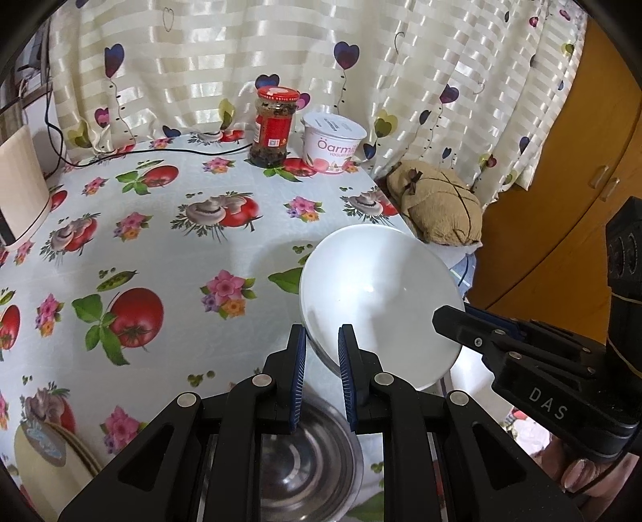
What's the straight distance from pixel 283,219 over to pixel 277,414? Measure in centimetres.
Pixel 283,219 and pixel 277,414 are 27.9 centimeters apart.

which of pixel 300,151 and pixel 143,412 does the camera see from farther away
Between pixel 300,151 and pixel 143,412, the one lying at greater depth is pixel 300,151.

distance camera pixel 330,198
Measure in centimetres.
Pixel 330,198 appears at a camera distance of 37.3 centimeters.

How far would I have to move to get from pixel 330,198 to pixel 257,84 in a straight line? Measure in centimetres.
The Euclidean distance from pixel 330,198 to pixel 257,84 measures 25.7 centimeters.

Please report the distance between the lens and pixel 222,402. Measure in centimetres.
The distance between the lens and pixel 222,402 is 7.1 centimeters.

Which has the larger distance to the camera, pixel 277,414 or pixel 283,219?
Comparing pixel 283,219 and pixel 277,414, the more distant object is pixel 283,219.

